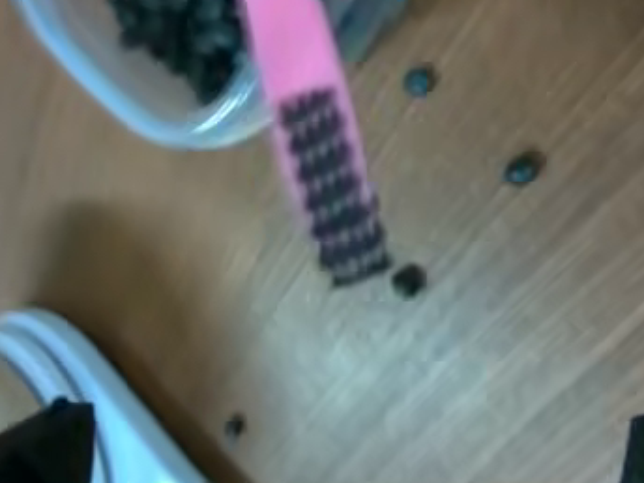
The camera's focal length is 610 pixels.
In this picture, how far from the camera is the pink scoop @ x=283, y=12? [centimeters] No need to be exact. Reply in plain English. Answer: The pink scoop @ x=283, y=12 sits 12 centimeters from the camera.
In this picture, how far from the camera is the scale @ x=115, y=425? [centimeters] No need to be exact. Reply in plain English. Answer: The scale @ x=115, y=425 sits 31 centimeters from the camera.
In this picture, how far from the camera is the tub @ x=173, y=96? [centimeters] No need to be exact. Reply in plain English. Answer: The tub @ x=173, y=96 sits 18 centimeters from the camera.
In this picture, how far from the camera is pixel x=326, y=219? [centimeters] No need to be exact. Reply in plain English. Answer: Pixel x=326, y=219 sits 13 centimeters from the camera.
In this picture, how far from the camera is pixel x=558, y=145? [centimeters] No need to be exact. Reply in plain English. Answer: Pixel x=558, y=145 sits 18 centimeters from the camera.
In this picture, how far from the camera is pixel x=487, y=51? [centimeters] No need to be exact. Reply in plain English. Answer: Pixel x=487, y=51 sits 19 centimeters from the camera.
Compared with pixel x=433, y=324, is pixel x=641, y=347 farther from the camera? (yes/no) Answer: no
